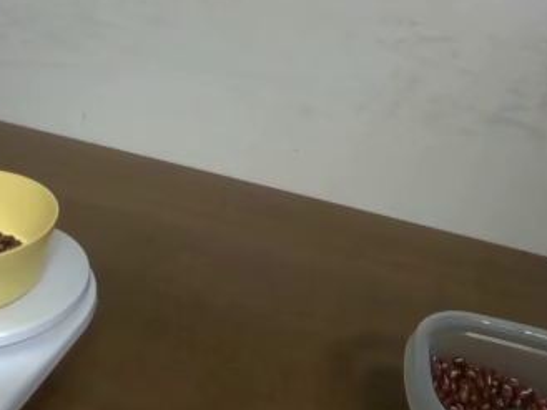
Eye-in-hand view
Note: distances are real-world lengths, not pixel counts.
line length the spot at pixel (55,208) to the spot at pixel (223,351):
14.8 cm
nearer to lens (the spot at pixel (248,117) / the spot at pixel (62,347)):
the spot at pixel (62,347)
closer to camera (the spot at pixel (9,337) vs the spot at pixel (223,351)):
the spot at pixel (9,337)
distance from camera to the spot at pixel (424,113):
58.0 cm
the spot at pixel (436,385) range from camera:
30.3 cm
